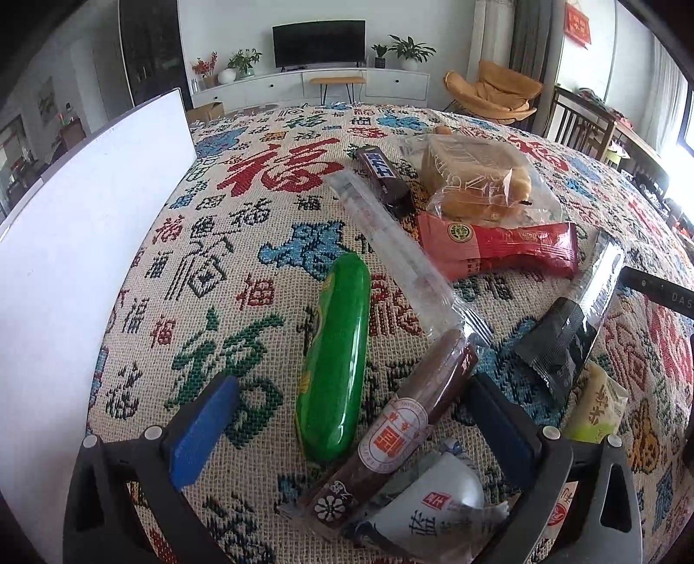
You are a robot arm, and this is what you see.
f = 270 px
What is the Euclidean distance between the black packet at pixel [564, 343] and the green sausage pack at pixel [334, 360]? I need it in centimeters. 11.6 centimeters
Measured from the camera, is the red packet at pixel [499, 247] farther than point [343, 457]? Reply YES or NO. YES
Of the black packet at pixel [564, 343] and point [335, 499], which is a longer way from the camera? The black packet at pixel [564, 343]
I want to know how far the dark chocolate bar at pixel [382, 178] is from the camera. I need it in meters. 0.177 meters
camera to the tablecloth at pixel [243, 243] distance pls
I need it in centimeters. 16.2 centimeters
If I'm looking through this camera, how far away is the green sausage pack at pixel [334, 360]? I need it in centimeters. 9.6 centimeters
